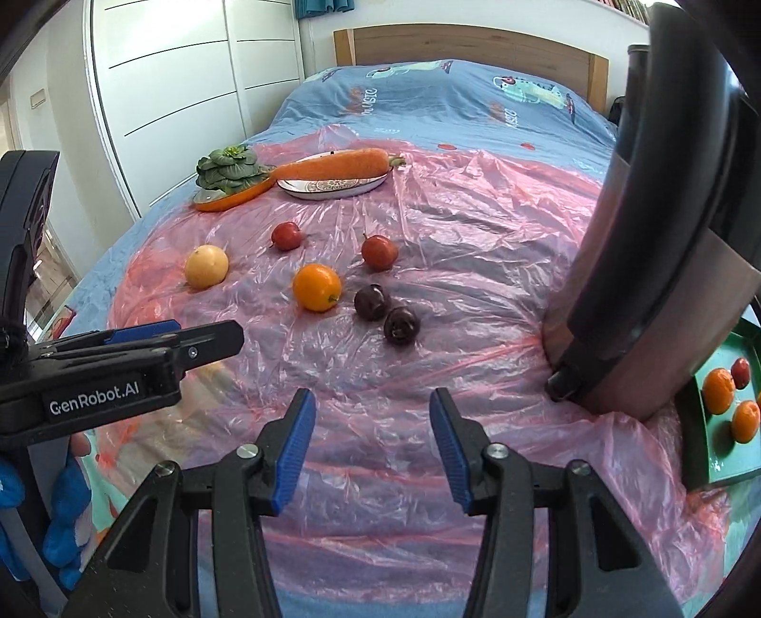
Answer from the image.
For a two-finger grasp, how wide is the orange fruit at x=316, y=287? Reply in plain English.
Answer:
The true width of the orange fruit at x=316, y=287 is 1.7 in.
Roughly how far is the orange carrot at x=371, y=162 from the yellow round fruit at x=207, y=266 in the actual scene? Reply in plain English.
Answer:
Going straight from the orange carrot at x=371, y=162 to the yellow round fruit at x=207, y=266 covers 10.9 in.
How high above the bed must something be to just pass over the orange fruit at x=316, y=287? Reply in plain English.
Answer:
Measured up from the bed, the highest point of the orange fruit at x=316, y=287 is at 0.9 in.
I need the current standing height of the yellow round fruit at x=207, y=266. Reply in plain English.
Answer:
The yellow round fruit at x=207, y=266 rises 1.1 in from the bed.
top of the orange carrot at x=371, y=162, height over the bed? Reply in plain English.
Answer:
The top of the orange carrot at x=371, y=162 is 1.5 in above the bed.
